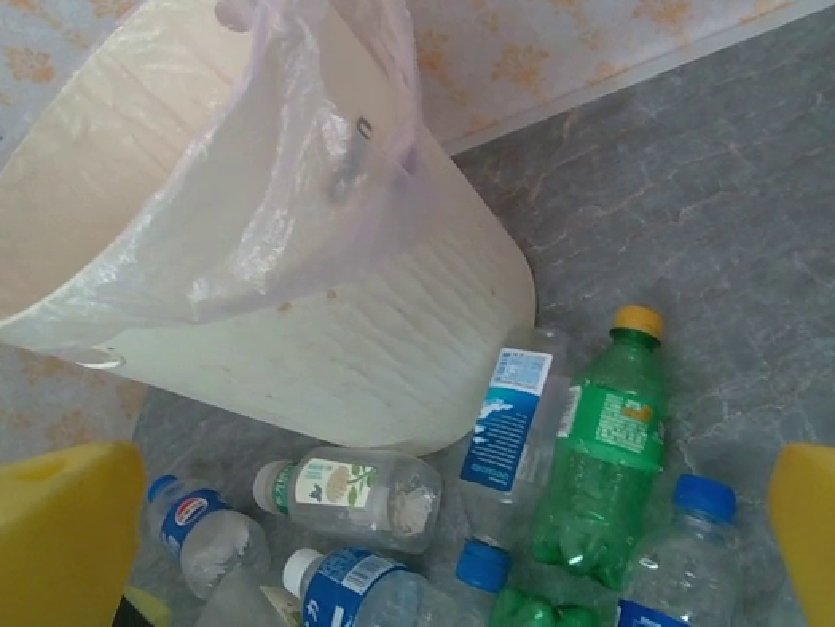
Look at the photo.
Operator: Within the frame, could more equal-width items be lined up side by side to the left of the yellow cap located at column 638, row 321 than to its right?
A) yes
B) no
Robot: A
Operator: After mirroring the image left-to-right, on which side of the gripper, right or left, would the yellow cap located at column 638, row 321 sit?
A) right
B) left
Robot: B
